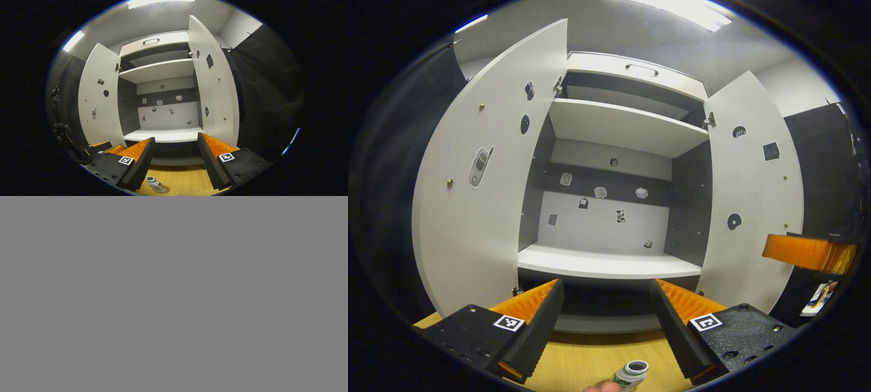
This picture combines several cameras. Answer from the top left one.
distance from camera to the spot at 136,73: 47.2 centimetres
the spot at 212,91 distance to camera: 21.9 centimetres
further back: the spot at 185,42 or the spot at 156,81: the spot at 156,81
